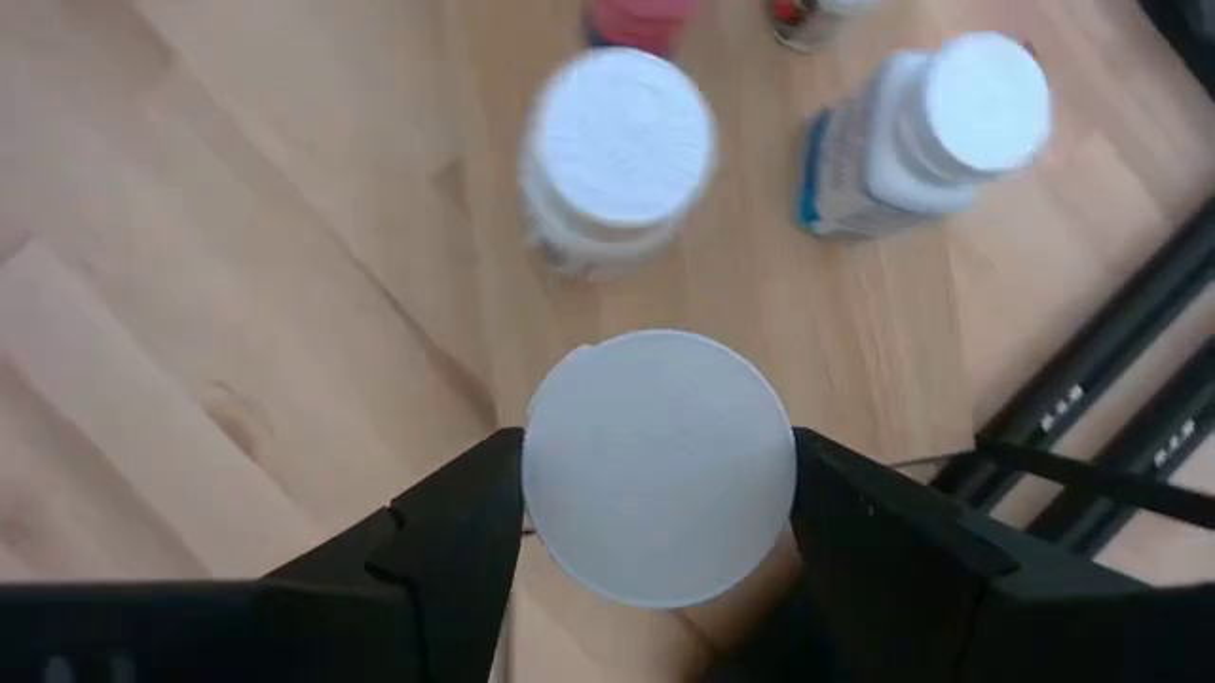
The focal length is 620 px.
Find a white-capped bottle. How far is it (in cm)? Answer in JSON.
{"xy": [942, 126], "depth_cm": 16.9}
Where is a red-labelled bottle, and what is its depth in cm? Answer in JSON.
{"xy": [652, 27], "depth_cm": 21.5}
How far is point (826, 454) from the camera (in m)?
0.092
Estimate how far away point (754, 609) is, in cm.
29.0
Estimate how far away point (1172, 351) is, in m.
0.311
